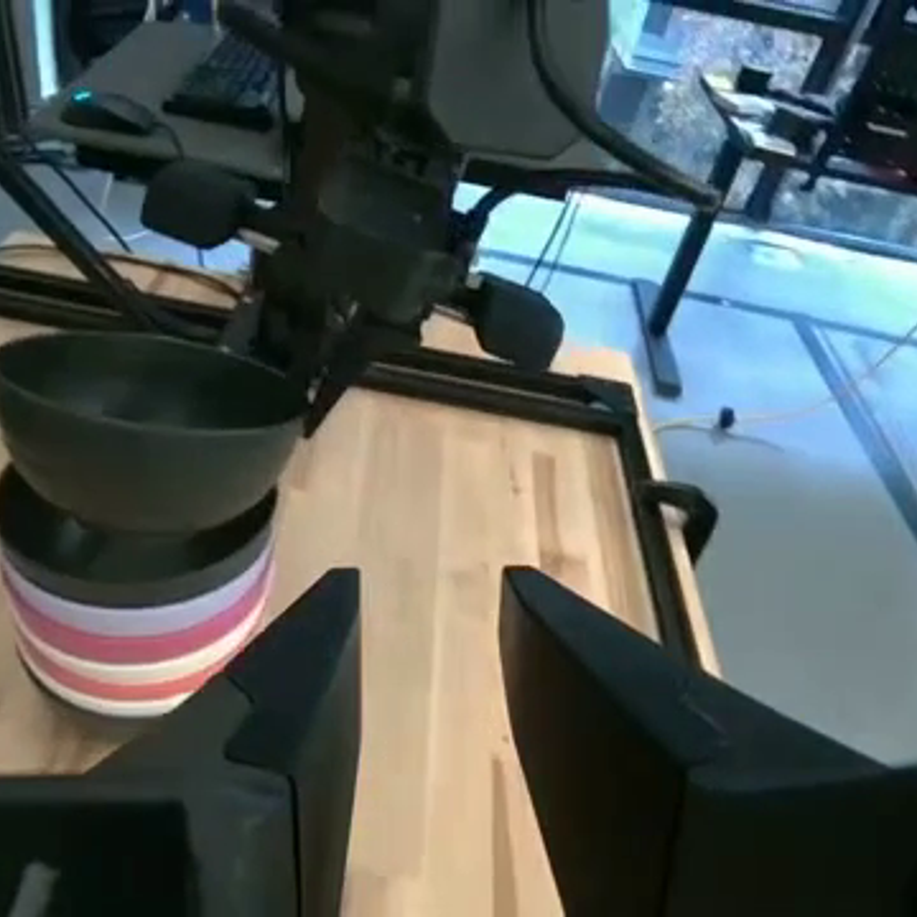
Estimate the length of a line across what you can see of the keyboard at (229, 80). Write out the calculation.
Actual size ≈ 13.9 cm
Edge pixels: (190, 73), (275, 89)
Size in pixels = √((275 - 190)² + (89 - 73)²) = 86 px
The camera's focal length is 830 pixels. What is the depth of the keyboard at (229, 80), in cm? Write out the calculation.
Depth = focal length × actual size / size in pixels = 830 × 13.9 / 86 = 134.2 cm
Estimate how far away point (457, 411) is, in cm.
86.4
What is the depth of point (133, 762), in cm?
5.8
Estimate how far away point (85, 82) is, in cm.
120.7
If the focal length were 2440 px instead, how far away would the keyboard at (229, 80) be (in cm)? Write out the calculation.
Depth = focal length × actual size / size in pixels = 2440 × 13.9 / 86 = 394.4 cm
